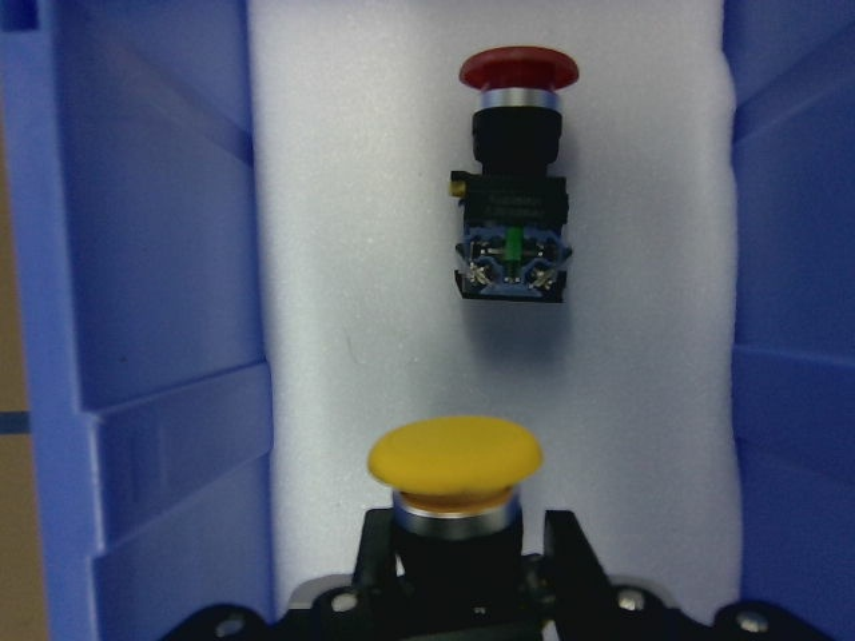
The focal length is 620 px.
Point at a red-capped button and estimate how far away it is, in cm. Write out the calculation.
Position in the image: (532, 67)
Endpoints: (461, 68), (577, 68)
Size in the image = 577 - 461 = 116 px
True size ≈ 3.6 cm
Depth = focal length × true size / size in the image = 620 × 3.6 / 116 = 19.2 cm
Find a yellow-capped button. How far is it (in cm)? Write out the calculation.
Position in the image: (449, 461)
Endpoints: (369, 463), (540, 463)
Size in the image = 540 - 369 = 171 px
True size ≈ 3.8 cm
Depth = focal length × true size / size in the image = 620 × 3.8 / 171 = 13.8 cm
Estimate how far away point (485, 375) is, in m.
0.228
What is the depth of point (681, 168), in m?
0.220
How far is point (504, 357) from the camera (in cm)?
22.7
